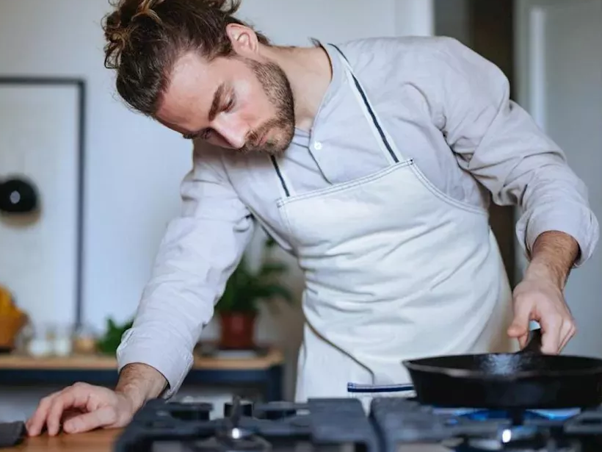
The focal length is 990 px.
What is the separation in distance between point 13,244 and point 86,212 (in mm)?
266

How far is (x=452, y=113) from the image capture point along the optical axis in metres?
1.61

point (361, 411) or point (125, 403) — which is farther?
point (125, 403)

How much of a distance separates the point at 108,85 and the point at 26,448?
7.81 ft

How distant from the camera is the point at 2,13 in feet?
11.1

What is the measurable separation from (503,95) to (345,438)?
0.88 metres

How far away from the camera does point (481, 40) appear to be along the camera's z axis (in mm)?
5006

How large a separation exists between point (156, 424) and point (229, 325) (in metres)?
2.05

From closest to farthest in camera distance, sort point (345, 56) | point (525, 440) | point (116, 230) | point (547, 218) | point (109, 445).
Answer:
point (525, 440)
point (109, 445)
point (547, 218)
point (345, 56)
point (116, 230)

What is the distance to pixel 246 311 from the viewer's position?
307 cm

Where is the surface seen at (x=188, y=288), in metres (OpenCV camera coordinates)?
(-0.18, 0.10, 1.61)

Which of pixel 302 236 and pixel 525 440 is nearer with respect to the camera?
pixel 525 440

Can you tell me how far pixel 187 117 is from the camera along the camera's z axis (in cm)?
149

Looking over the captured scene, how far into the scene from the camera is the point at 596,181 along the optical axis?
3.51m

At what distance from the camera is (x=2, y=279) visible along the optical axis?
3.32 metres

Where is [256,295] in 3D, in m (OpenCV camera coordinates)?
(-0.14, 0.22, 3.08)

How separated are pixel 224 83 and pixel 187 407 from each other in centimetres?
55

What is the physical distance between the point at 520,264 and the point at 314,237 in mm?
2189

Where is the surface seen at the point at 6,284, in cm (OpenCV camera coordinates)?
(-100, 20, 332)

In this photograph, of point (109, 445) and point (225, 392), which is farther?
point (225, 392)

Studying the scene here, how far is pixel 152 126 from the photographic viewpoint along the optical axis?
3349mm

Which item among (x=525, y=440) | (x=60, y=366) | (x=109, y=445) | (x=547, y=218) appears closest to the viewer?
(x=525, y=440)

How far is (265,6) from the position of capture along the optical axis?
3360 millimetres
